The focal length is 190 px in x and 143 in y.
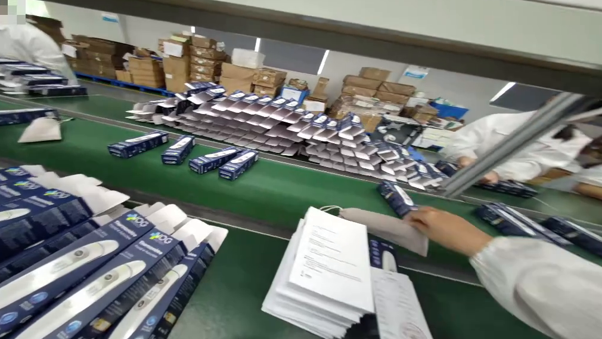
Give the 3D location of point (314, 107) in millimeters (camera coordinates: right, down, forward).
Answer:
(240, -1511, 3377)

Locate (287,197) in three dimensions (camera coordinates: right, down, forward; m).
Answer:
(-0.039, 0.098, 0.516)

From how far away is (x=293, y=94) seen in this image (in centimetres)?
283.7

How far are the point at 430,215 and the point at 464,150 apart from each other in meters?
0.919

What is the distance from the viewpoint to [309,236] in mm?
290

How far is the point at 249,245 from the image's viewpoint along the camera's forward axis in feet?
1.337

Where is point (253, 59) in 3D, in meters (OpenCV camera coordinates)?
(-0.767, -2.352, 2.743)

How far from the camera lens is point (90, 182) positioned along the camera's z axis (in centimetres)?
31.3

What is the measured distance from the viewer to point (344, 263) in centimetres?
27.5

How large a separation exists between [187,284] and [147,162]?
46.2 centimetres

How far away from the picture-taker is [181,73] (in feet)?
9.194

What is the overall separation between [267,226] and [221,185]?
199 mm

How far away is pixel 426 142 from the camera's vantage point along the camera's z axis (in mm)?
4561

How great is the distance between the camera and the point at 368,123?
387.3cm

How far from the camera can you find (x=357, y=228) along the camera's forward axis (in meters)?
0.337
